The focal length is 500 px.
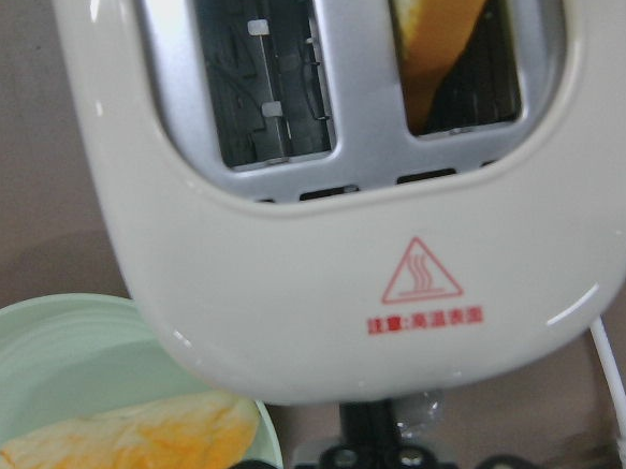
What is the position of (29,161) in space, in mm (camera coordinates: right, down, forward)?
(-148, -38, 265)

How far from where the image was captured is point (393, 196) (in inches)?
4.09

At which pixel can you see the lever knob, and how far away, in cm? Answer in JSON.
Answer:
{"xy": [417, 410], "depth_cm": 15.0}

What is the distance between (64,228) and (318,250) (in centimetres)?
20.8

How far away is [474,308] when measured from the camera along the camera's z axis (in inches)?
4.07

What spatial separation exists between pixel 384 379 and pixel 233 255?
0.04 metres

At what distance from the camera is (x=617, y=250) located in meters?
0.10

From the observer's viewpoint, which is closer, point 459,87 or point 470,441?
point 459,87

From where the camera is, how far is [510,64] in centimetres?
10.3

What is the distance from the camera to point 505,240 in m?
0.10

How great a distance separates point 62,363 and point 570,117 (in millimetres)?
266

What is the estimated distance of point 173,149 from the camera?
0.359 ft

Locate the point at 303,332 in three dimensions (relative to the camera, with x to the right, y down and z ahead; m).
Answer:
(-0.002, 0.021, 0.107)

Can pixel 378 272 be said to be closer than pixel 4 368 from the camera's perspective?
Yes

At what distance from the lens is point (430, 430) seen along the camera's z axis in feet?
0.88

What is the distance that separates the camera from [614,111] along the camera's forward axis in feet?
0.33

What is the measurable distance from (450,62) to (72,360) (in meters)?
0.24

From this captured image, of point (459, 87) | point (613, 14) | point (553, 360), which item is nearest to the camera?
point (613, 14)
